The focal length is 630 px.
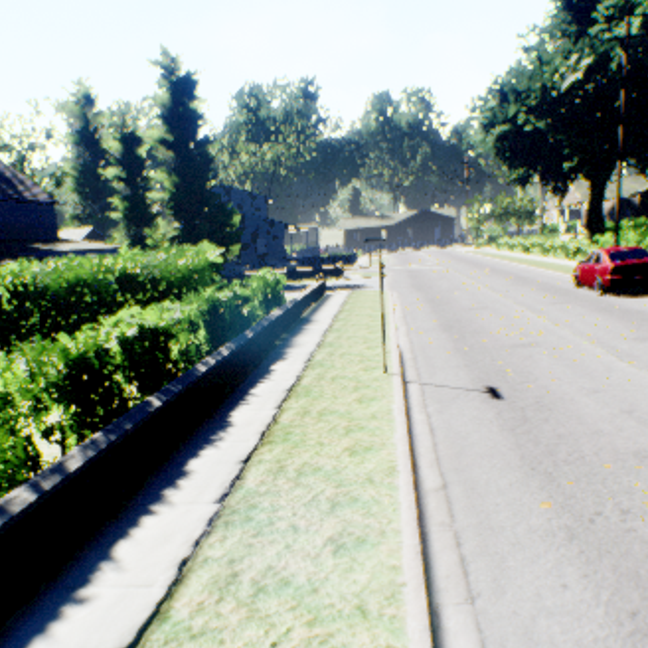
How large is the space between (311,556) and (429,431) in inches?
167

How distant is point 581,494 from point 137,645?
4.82 metres

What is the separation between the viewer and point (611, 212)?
258 ft

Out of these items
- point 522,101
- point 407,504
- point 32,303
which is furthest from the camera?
point 522,101

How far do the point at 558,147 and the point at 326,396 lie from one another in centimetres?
4931

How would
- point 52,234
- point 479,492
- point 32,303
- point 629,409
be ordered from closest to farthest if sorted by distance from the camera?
1. point 479,492
2. point 629,409
3. point 32,303
4. point 52,234

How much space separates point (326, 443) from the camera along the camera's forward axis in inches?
341

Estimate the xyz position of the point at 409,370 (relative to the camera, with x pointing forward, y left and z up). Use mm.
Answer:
(13733, -1812, -1097)

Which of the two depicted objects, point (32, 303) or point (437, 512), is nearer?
point (437, 512)

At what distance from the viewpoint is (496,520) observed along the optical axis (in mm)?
6229

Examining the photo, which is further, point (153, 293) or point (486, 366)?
point (153, 293)

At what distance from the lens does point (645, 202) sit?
231 ft

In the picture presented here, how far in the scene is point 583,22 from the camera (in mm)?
51824

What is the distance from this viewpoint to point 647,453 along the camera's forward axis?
7852 millimetres

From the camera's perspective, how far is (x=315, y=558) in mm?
5398

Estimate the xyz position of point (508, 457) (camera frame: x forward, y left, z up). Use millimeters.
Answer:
(8012, -2321, -1740)

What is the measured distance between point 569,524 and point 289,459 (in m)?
3.48

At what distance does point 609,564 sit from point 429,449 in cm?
340

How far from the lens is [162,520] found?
6379 millimetres

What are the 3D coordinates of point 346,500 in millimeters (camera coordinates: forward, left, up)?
(6636, -238, -1938)

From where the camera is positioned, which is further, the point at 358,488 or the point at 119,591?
the point at 358,488

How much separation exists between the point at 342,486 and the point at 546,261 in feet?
139

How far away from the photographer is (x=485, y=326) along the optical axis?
19027mm
